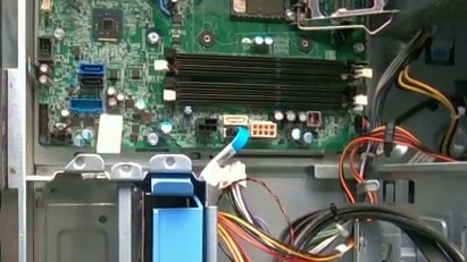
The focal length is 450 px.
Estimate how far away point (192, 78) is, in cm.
32.8
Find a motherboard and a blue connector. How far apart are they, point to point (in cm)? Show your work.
Motherboard: pixel (173, 36), depth: about 32.8 cm
Blue connector: pixel (89, 106), depth: about 31.9 cm
Difference in the image plane: about 7.9 cm
Depth difference = 32.8 - 31.9 = 0.9 cm
Total distance = sqrt(difference in the image plane^2 + depth difference^2) = sqrt(7.9^2 + 0.9^2) = 8.0 cm
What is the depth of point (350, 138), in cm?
35.0
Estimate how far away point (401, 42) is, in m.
0.36
